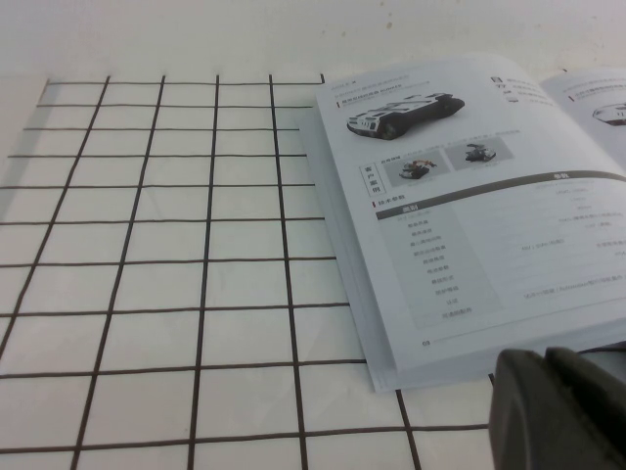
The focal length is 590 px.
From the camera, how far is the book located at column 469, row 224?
34.5 centimetres
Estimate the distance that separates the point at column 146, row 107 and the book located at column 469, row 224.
29.0 centimetres
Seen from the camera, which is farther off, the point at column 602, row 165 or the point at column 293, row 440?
the point at column 602, row 165
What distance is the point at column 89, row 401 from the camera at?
27.5 centimetres
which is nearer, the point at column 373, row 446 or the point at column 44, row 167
the point at column 373, row 446
